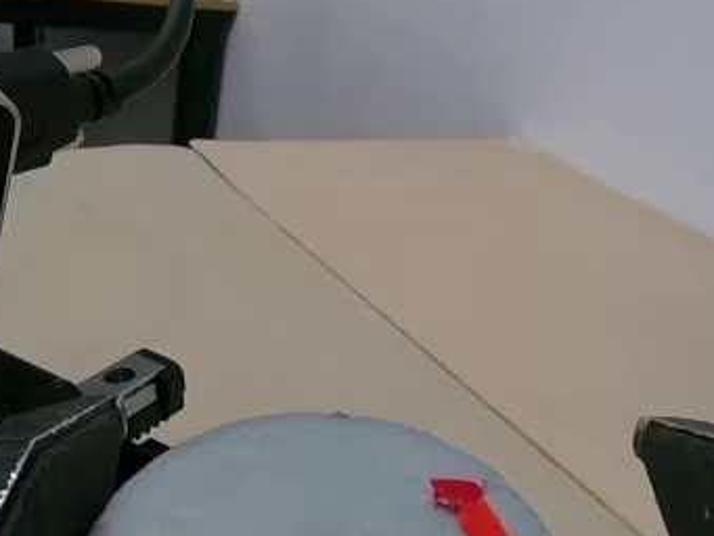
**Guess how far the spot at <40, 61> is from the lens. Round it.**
The spot at <40, 61> sits about 15 centimeters away.

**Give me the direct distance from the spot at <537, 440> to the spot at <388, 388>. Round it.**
Close to 8 centimeters.

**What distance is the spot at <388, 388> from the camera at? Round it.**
Estimated at 42 centimeters.

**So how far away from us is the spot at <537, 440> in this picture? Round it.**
It's about 40 centimeters away.

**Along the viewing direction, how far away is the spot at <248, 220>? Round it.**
It's roughly 59 centimeters from the lens.

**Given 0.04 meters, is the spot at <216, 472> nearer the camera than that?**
no

